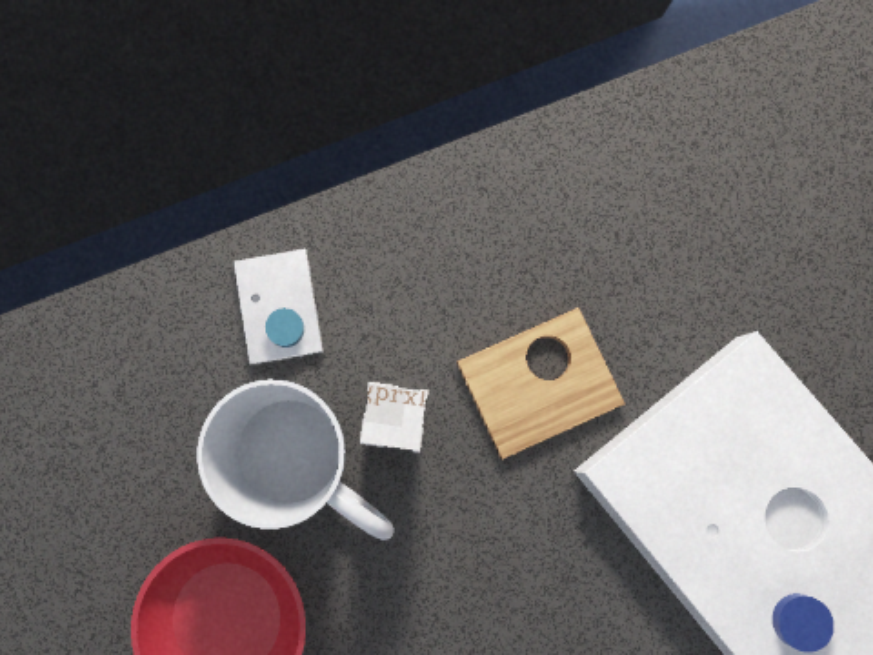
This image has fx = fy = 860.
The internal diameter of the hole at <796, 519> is 3.6 centimetres.
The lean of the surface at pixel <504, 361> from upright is 90°.
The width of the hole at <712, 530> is 0.7 centimetres.
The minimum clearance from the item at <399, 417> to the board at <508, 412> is 2.9 centimetres.
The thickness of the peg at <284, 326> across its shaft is 2.3 centimetres.
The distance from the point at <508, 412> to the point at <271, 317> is 15.4 centimetres.
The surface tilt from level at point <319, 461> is 0°.
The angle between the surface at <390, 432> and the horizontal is 0°.
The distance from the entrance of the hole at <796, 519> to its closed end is 0.9 centimetres.
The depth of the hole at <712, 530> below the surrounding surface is 0.3 centimetres.
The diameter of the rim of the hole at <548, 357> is 2.8 centimetres.
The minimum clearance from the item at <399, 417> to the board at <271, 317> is 3.9 centimetres.
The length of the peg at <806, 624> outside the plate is 0.9 centimetres.
